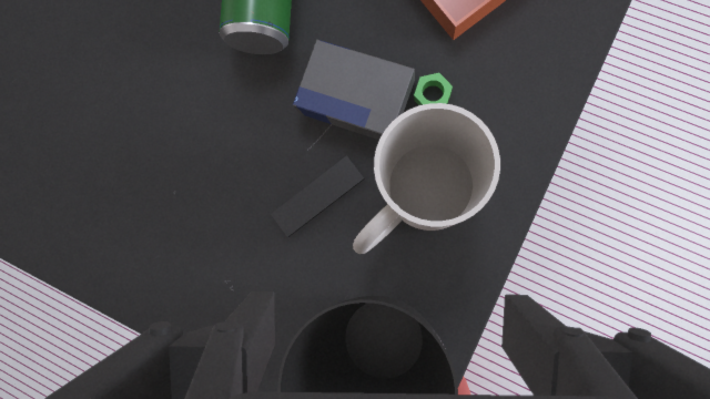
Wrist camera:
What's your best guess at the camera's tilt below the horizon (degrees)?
81
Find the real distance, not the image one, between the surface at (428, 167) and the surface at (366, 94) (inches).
2.9
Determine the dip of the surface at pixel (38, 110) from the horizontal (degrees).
0
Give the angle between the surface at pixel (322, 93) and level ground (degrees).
0
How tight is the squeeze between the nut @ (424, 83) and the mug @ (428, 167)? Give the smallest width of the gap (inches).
0.9
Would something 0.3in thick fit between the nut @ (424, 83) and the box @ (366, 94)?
No
